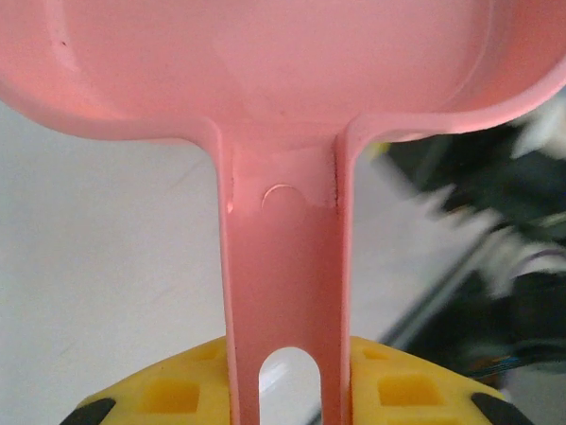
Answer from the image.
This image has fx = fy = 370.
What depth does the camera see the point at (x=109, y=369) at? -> That's 240 mm.
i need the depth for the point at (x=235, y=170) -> Its depth is about 73 mm.
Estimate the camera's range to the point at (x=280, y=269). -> I'd say 77 mm.
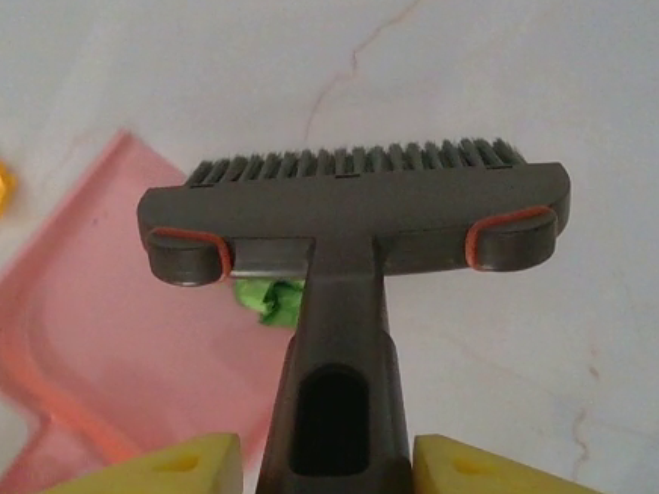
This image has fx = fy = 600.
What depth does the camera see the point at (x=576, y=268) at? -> That's 294 mm.
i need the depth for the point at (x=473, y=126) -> Its depth is about 295 mm.
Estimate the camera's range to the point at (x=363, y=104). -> I'd say 293 mm.
